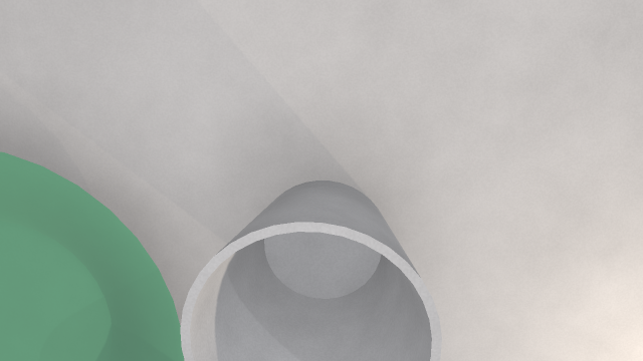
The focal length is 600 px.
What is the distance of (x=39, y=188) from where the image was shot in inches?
9.43

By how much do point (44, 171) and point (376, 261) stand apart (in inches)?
5.41

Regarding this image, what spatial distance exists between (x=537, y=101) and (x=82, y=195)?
181mm

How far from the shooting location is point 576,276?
25.6 cm

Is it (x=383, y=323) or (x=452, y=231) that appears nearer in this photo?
(x=383, y=323)

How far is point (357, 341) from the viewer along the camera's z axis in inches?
9.10

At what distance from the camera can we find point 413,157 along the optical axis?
0.245m

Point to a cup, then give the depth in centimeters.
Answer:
(311, 287), 26.0 centimeters

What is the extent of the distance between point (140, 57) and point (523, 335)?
20.1cm

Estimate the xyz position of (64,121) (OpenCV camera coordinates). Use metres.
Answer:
(-0.106, -0.024, 0.248)

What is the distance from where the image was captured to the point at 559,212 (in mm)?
248

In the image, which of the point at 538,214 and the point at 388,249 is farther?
the point at 538,214

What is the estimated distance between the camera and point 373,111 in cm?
24.0

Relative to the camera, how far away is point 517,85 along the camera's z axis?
234 millimetres

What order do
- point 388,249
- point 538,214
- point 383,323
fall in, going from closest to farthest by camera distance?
point 388,249 < point 383,323 < point 538,214

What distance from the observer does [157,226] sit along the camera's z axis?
26.0cm

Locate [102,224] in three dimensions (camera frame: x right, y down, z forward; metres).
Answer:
(-0.088, 0.018, 0.241)

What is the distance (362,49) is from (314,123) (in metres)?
0.035
